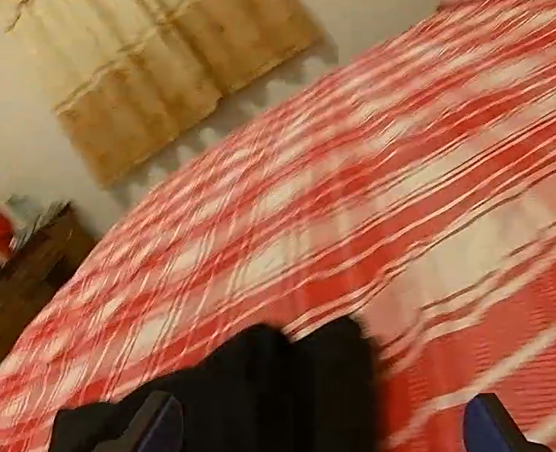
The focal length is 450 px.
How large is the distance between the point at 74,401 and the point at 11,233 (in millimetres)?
2497

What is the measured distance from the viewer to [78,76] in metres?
2.296

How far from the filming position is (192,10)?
2107 mm

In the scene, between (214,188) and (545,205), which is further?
(214,188)

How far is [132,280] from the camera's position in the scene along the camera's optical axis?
662 mm

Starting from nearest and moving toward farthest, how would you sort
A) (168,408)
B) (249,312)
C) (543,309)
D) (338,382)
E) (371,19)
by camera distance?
1. (168,408)
2. (543,309)
3. (338,382)
4. (249,312)
5. (371,19)

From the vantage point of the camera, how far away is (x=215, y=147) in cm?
141.7

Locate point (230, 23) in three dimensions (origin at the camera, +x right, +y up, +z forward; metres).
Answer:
(-0.253, 1.034, 2.117)

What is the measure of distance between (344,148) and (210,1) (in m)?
1.918

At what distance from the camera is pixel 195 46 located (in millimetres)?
2179

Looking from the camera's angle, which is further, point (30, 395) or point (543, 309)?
point (30, 395)

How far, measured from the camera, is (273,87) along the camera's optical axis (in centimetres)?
228.3

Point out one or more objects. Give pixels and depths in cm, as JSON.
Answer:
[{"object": "brown dresser", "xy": [15, 285], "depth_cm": 201.8}, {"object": "beige curtain", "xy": [147, 43], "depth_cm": 217.5}]

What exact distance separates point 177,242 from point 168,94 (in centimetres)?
183.2

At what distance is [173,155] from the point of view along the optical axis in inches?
98.40

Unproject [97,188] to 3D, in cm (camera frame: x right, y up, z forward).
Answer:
(-111.8, 24.9, 262.7)

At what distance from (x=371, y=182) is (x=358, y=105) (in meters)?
0.342

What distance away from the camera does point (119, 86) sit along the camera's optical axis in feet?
7.542
